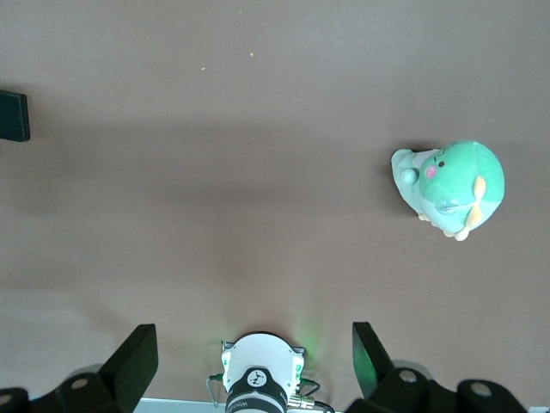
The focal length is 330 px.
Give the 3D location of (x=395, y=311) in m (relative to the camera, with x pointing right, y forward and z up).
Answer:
(0.248, 0.693, -0.216)

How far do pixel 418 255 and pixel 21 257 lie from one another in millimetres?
828

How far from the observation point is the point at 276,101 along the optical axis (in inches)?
21.82

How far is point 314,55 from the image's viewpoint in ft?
1.72

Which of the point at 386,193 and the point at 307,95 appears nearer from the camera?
the point at 307,95

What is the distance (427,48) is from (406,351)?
0.61 metres

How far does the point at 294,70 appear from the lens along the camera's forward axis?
21.01 inches

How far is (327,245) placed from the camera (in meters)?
0.65

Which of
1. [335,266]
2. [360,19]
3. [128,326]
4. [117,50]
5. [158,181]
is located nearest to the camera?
[360,19]

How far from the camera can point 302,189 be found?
60.8 cm

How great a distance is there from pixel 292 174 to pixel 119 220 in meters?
0.36

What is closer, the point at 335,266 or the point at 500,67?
the point at 500,67

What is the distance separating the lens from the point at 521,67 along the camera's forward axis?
510 millimetres

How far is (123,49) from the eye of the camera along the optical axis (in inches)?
21.22

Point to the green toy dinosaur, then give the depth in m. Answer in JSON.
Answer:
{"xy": [449, 187], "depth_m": 0.421}

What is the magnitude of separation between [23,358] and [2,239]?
337 millimetres

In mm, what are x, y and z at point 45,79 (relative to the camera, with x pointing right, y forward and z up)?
(-399, 566, 220)

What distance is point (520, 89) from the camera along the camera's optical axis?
0.52 metres
